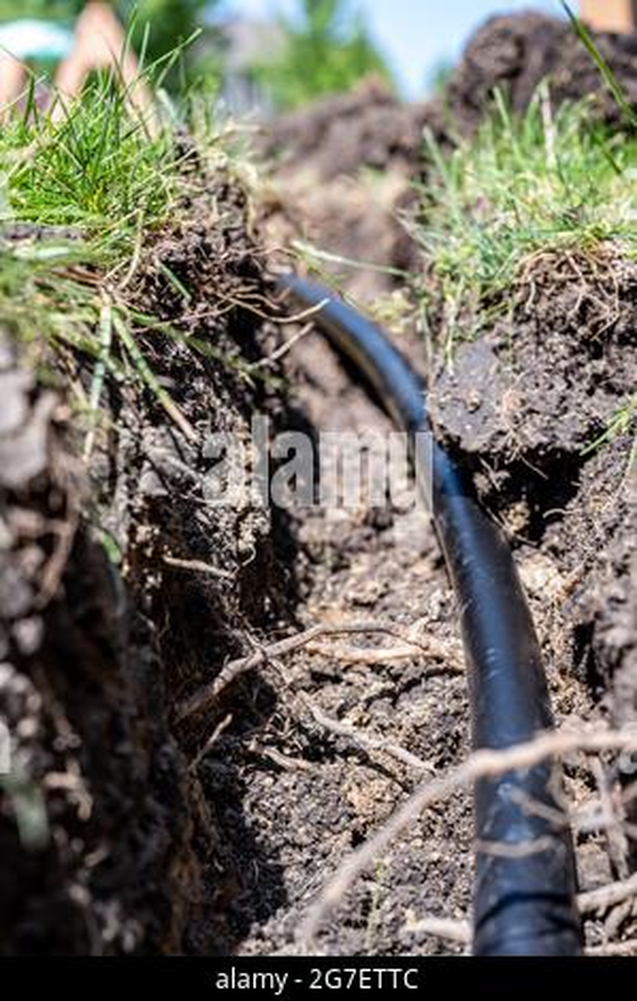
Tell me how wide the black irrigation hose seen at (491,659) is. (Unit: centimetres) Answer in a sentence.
Edge to edge, the black irrigation hose seen at (491,659) spans 2.4 cm.
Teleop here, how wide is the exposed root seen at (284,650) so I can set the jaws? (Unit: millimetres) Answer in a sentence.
The breadth of the exposed root seen at (284,650) is about 5 mm.
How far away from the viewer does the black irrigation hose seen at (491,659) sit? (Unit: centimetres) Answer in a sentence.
Looking through the camera, the black irrigation hose seen at (491,659) is about 56.2 cm away.
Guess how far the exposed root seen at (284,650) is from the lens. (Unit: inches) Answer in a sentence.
Relative to the camera, the exposed root seen at (284,650) sits at a depth of 23.0 in.
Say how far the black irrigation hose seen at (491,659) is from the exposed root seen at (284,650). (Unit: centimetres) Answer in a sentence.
The distance separating the black irrigation hose seen at (491,659) and the exposed root seen at (284,650) is roughly 8.0 cm.
